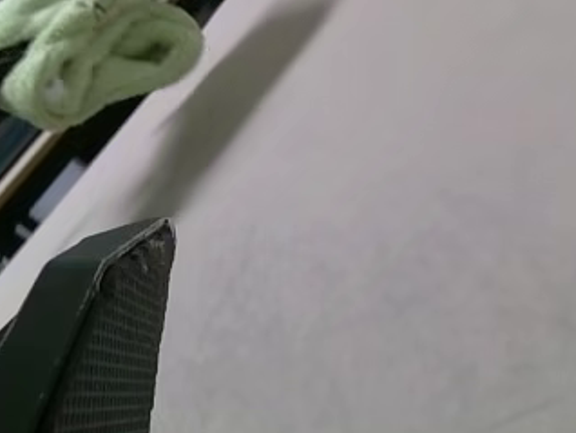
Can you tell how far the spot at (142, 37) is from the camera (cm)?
44.4 centimeters
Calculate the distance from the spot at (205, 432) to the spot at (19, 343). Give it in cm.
21.1 centimeters
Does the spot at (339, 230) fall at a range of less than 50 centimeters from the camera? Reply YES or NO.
YES
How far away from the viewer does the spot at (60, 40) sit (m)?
0.413 meters
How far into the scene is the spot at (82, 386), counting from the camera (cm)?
6.7 centimeters
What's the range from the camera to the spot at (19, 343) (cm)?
6.7 centimeters
